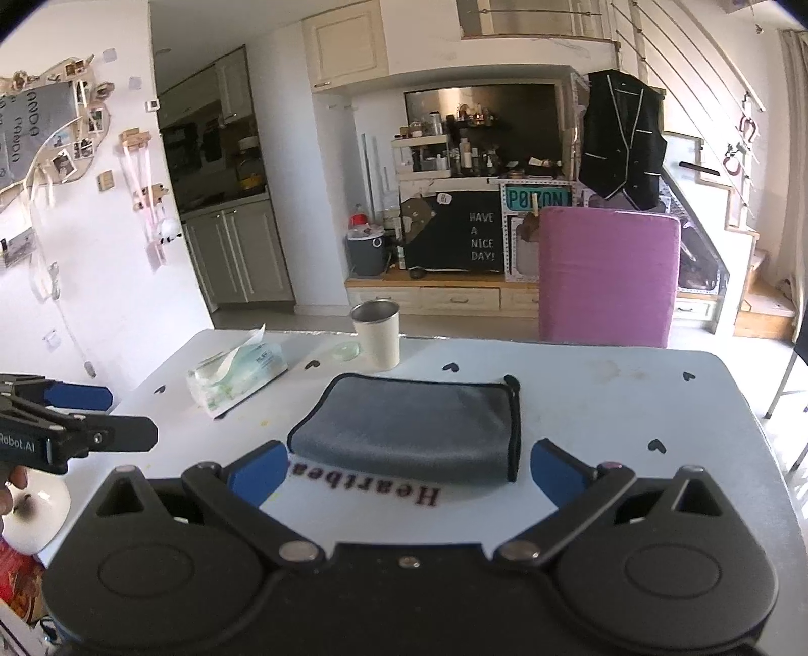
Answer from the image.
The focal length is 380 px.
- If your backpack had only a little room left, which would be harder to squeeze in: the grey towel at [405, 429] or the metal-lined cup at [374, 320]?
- the grey towel
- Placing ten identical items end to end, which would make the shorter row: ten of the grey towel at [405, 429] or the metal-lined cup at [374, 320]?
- the metal-lined cup
